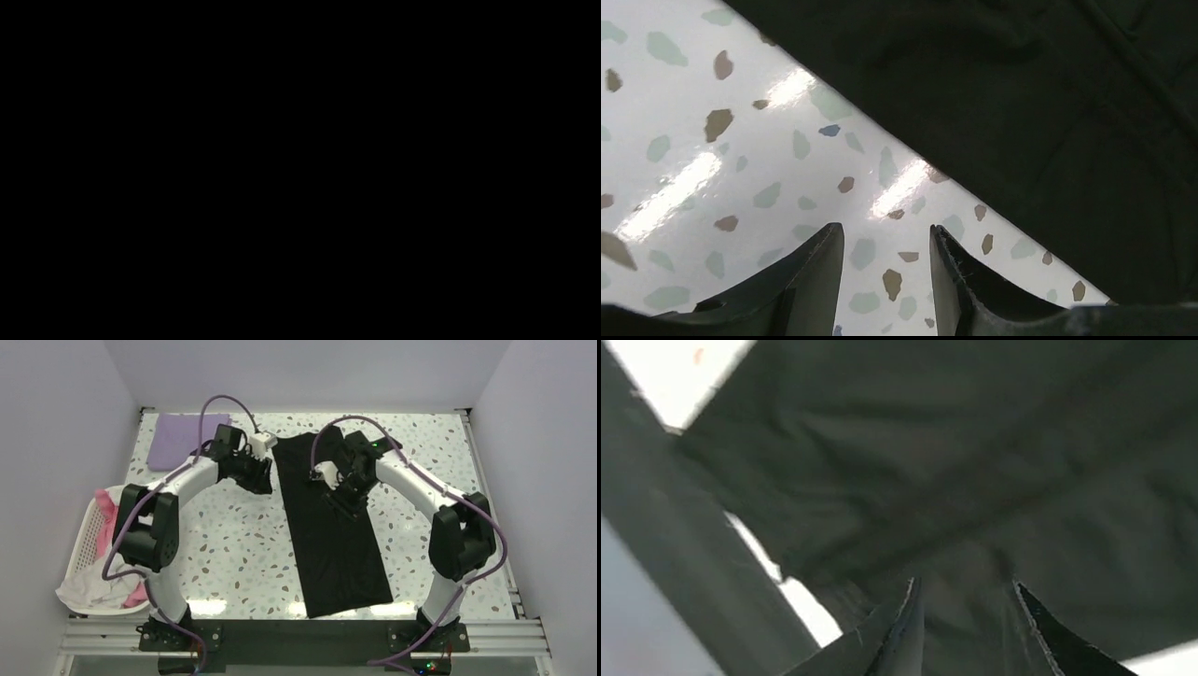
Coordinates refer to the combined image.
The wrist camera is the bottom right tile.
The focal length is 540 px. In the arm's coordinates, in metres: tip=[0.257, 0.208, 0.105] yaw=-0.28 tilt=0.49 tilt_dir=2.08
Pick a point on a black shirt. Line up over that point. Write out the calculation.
Black shirt: pixel (1093, 421)
Spot straight below the gripper: (1044, 457)
Offset right in the image ≈ 0.019 m
Offset up in the image ≈ 0.018 m
Image right, in the arm's axes = (cos(yaw), sin(yaw)) = (cos(-0.28), sin(-0.28)) = (0.961, -0.276)
Image up, in the arm's axes = (-sin(yaw), cos(yaw)) = (0.276, 0.961)
Move = offset right * image right + offset up * image up = 0.019 * (0.961, -0.276) + 0.018 * (0.276, 0.961) = (0.023, 0.012) m
Target = tip + move = (0.257, 0.208) + (0.023, 0.012) = (0.280, 0.220) m
Length of the move = sqrt(0.023^2 + 0.012^2) = 0.026 m
Lined up already (within 0.02 m)? 0.026 >= 0.02, so no
